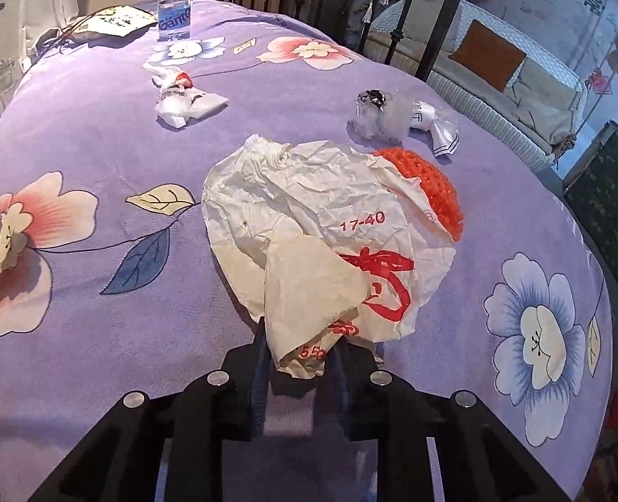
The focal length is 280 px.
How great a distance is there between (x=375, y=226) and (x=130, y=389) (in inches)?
5.63

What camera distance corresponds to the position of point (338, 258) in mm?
109

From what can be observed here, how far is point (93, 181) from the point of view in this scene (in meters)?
0.172

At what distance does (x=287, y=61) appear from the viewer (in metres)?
0.315

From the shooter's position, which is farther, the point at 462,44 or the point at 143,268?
the point at 462,44

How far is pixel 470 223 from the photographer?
8.22 inches

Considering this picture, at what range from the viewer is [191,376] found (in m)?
0.120

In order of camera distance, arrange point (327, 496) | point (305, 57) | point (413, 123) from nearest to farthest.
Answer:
point (327, 496) < point (413, 123) < point (305, 57)

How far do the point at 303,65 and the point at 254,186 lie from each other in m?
0.272

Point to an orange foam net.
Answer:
[427, 181]

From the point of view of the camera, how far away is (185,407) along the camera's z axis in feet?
0.204

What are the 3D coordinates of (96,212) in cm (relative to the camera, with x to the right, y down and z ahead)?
(-15.2, -2.8, 15.9)

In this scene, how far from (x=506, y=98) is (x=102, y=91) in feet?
5.144

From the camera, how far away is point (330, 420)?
12.1 cm

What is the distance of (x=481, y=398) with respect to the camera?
13.3 centimetres

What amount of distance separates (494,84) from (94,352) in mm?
1760

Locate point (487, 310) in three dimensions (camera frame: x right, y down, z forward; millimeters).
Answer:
(127, 41, 168)

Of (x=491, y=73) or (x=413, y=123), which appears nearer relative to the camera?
(x=413, y=123)
